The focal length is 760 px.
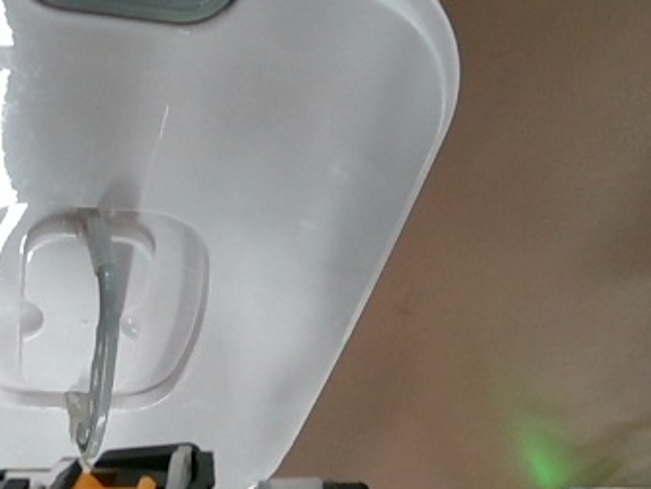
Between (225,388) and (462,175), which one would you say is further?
(462,175)

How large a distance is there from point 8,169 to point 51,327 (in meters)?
0.088

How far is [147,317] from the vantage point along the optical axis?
31.1cm

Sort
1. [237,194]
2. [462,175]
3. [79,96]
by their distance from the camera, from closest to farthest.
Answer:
[79,96] < [237,194] < [462,175]

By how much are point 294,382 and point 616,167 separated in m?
0.286

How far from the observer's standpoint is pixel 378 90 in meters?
0.249

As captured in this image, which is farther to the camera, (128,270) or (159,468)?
(128,270)

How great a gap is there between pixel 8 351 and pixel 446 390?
0.455 metres

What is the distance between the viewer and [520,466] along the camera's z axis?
32.58 inches

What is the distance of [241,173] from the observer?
262mm

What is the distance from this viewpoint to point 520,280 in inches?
23.35

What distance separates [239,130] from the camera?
248 millimetres

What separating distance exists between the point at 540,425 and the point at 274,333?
509 millimetres

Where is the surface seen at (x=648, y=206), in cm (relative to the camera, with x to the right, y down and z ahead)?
(22.1, -2.7, 56.3)

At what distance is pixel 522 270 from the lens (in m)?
0.586

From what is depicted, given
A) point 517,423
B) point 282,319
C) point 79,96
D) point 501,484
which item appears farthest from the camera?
point 501,484

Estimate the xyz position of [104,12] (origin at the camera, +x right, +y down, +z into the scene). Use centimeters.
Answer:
(-6.2, -6.6, 20.7)

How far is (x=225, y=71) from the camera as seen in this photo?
230 mm

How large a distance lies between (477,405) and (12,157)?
56.5cm

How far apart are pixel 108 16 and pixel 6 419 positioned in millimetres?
216

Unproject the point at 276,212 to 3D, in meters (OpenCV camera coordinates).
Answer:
(-0.019, -0.012, 0.279)

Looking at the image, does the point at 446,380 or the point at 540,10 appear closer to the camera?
the point at 540,10

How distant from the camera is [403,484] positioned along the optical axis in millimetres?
804
